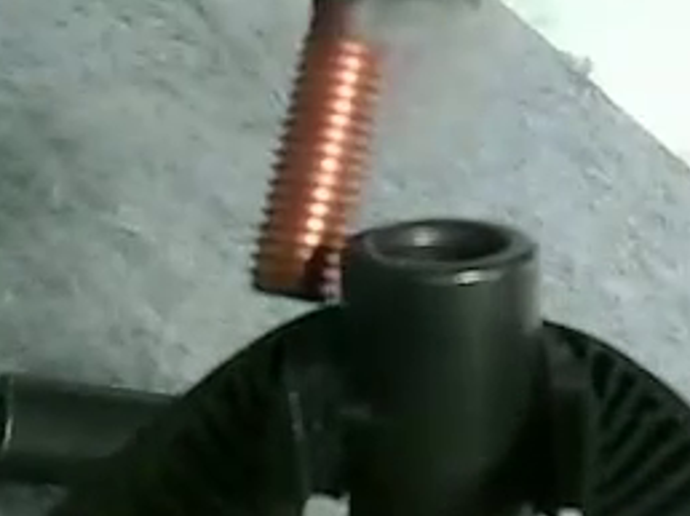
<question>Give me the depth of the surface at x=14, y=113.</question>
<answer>about 0.280 m</answer>
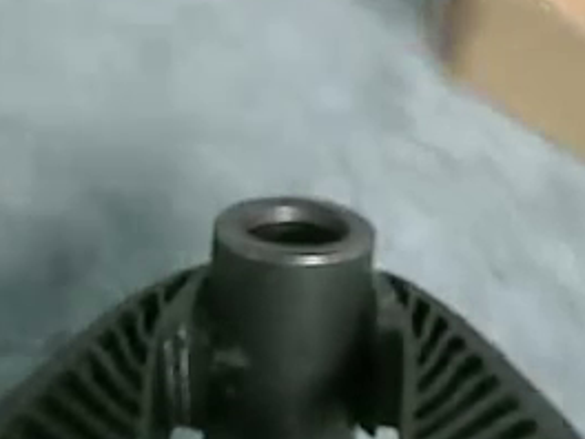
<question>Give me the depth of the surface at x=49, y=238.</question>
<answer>about 0.180 m</answer>
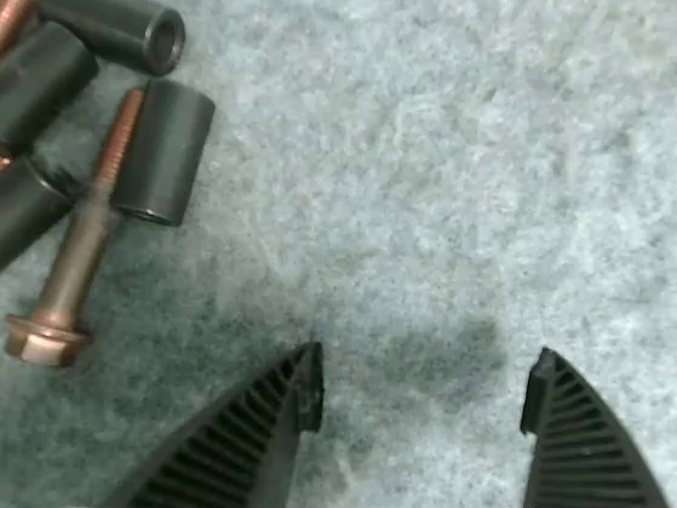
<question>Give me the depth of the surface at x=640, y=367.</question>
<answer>about 0.125 m</answer>
